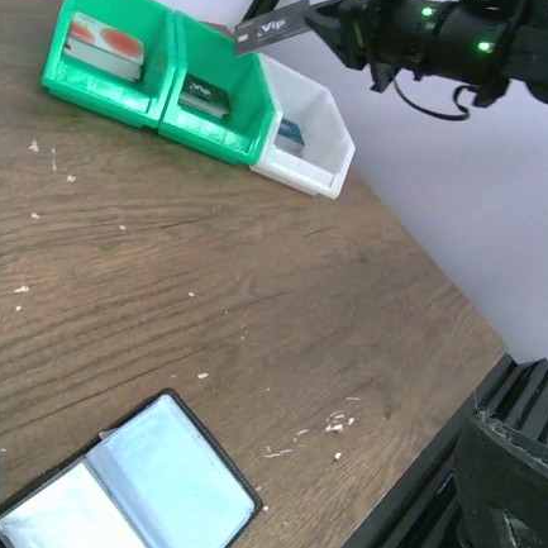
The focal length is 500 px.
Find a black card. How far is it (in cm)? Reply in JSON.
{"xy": [272, 25], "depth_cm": 51.0}
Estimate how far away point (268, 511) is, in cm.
34.2
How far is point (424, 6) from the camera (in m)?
0.405
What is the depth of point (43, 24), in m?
0.587
